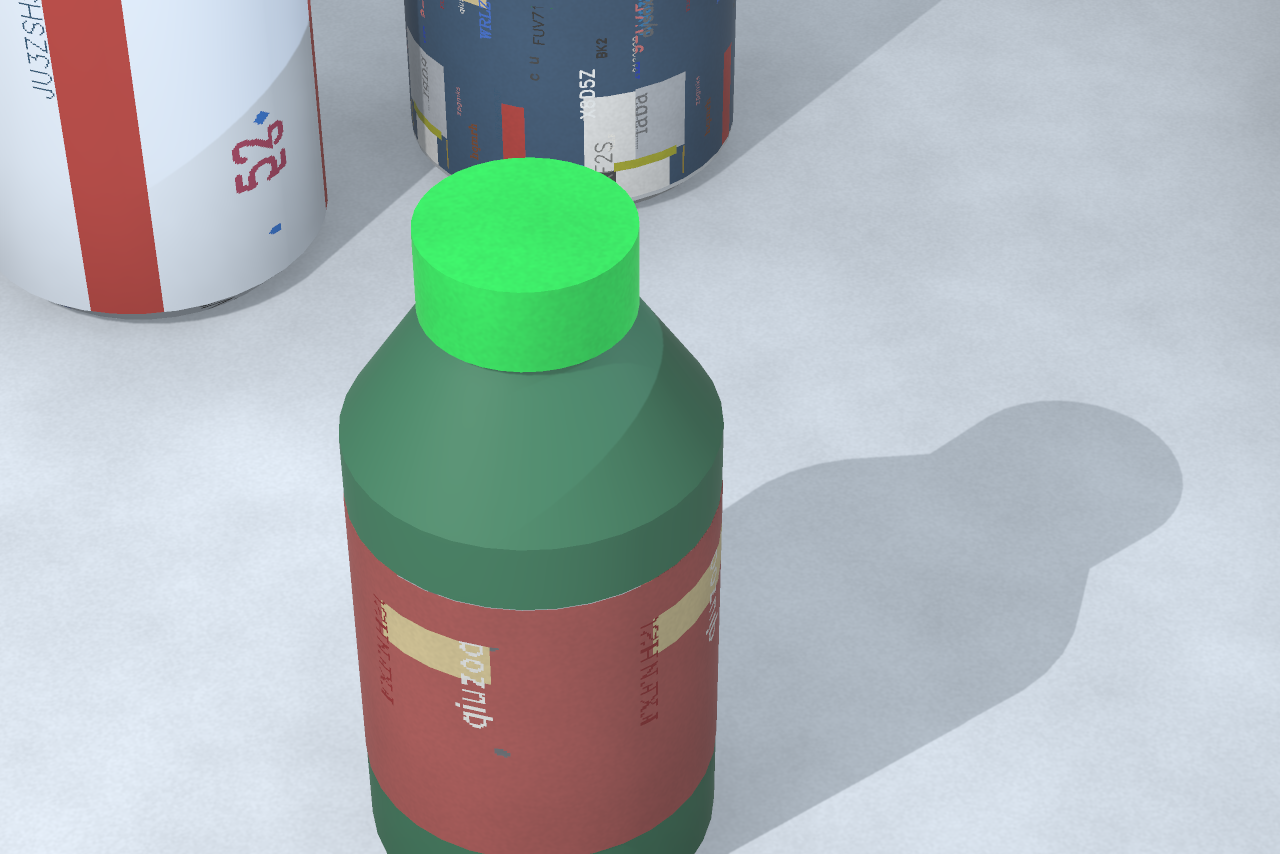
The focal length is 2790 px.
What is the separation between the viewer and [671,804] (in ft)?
1.351

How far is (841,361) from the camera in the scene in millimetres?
519

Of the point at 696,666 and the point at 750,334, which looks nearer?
the point at 696,666

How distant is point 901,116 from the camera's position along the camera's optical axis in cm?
58.1

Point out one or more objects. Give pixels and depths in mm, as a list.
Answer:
- bottle (534, 534): 367 mm

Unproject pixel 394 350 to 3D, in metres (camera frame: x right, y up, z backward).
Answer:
(-0.033, 0.010, -0.378)

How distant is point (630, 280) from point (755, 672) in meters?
0.112

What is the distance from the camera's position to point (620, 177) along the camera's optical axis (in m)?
0.546

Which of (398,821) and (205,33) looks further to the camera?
(205,33)

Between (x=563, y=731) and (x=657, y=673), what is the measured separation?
0.015 metres

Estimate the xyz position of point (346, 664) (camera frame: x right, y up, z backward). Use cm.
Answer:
(-4.8, -3.9, -45.8)

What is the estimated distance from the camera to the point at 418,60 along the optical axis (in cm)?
54.9

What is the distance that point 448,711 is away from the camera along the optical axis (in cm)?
39.1

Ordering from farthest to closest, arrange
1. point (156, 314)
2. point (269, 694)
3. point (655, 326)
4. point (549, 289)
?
point (156, 314)
point (269, 694)
point (655, 326)
point (549, 289)

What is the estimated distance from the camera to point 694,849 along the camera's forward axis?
1.399ft

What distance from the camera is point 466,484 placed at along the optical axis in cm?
36.7

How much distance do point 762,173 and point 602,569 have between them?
0.207m

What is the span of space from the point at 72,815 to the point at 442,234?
0.126m
